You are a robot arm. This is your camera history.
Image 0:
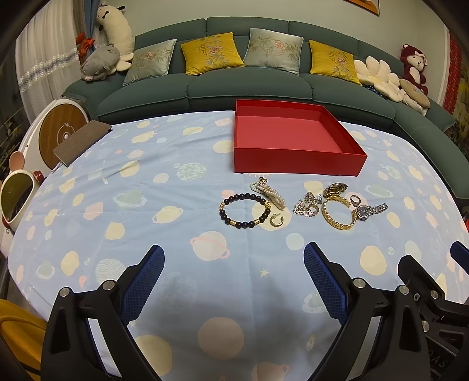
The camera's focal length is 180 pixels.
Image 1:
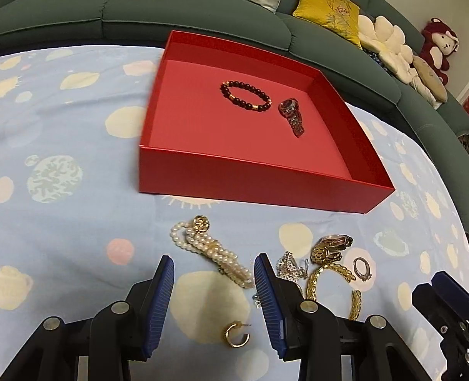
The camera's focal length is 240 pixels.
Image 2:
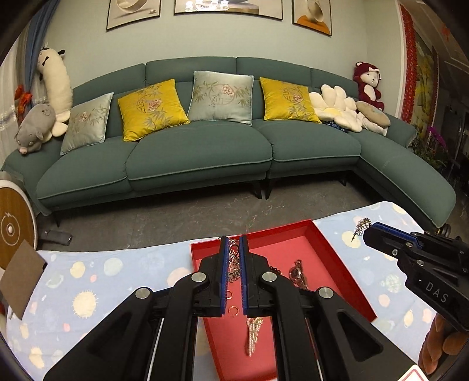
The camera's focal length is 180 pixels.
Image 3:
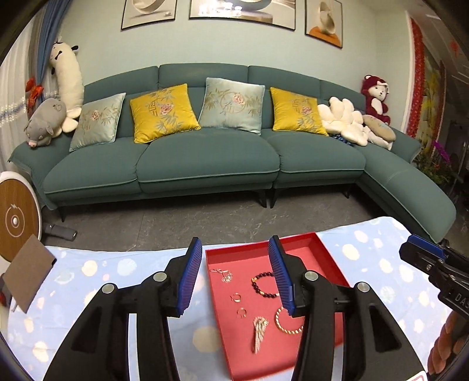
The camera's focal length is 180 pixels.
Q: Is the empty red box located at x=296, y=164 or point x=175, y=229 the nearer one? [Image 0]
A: point x=175, y=229
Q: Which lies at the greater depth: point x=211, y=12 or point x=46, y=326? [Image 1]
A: point x=211, y=12
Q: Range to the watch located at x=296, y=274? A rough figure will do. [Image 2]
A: approx. 29 centimetres
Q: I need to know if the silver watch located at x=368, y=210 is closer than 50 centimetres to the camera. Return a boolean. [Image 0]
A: true
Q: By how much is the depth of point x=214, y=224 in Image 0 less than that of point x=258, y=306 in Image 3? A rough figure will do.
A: 4 centimetres
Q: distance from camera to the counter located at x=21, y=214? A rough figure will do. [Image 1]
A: approx. 13 centimetres
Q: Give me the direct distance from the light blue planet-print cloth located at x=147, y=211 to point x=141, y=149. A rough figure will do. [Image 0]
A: approx. 19 centimetres
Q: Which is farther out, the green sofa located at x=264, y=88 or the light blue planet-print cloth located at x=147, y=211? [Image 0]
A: the green sofa
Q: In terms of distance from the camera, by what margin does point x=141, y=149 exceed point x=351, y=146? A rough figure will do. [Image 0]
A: approx. 6 centimetres
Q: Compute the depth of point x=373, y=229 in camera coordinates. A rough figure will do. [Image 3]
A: approx. 44 centimetres
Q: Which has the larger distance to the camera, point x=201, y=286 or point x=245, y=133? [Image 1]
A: point x=245, y=133
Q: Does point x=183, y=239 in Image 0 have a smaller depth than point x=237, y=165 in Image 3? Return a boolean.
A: true
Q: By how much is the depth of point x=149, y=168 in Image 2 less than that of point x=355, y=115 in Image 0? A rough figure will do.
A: 12 centimetres
